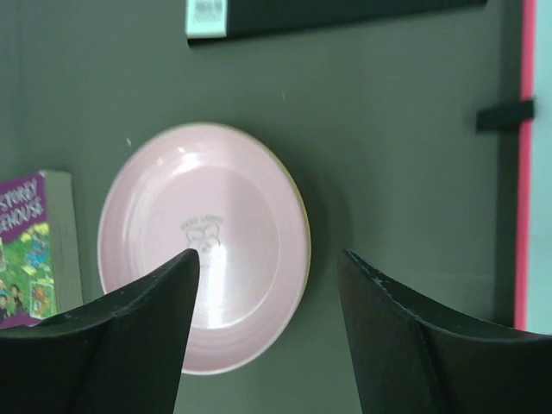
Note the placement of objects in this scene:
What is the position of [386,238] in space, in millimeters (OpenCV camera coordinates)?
(83, 21, 253)

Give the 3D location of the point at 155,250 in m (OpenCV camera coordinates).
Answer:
(-0.109, 0.037, 0.305)

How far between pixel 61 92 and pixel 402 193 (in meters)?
0.375

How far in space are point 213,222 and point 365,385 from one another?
20.3cm

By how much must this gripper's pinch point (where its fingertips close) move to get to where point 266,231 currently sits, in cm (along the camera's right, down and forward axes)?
(-0.3, -0.3, 11.9)

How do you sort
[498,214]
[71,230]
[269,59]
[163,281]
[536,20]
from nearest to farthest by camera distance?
[163,281] < [536,20] < [498,214] < [269,59] < [71,230]

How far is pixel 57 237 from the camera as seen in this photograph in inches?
13.61

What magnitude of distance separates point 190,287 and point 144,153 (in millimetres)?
194

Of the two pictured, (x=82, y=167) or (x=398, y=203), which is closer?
(x=398, y=203)

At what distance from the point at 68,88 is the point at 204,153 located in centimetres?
20.9

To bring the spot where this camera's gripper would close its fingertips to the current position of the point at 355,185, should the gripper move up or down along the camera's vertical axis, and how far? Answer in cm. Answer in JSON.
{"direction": "up", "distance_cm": 3.9}

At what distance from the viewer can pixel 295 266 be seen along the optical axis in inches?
9.76

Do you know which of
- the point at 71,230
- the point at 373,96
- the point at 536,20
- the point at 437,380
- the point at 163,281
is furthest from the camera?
the point at 71,230

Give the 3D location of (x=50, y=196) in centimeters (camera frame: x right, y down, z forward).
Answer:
(-23.3, -1.4, 34.5)

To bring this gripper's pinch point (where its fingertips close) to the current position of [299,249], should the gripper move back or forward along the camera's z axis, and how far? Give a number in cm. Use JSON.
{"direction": "forward", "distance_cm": 9.5}

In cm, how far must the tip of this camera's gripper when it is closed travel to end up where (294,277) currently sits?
10.4

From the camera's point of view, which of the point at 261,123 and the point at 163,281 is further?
the point at 261,123

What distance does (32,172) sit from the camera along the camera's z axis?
1.277 ft

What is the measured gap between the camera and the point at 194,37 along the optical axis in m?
0.295

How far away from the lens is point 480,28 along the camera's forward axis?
0.761 feet

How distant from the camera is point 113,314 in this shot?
0.256 feet

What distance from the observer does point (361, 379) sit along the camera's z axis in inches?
4.34

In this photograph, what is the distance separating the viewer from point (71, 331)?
0.062 m

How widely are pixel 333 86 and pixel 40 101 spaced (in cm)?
34.0

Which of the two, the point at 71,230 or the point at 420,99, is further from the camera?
the point at 71,230

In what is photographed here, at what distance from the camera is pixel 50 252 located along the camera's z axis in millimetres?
340

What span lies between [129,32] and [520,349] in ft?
1.315
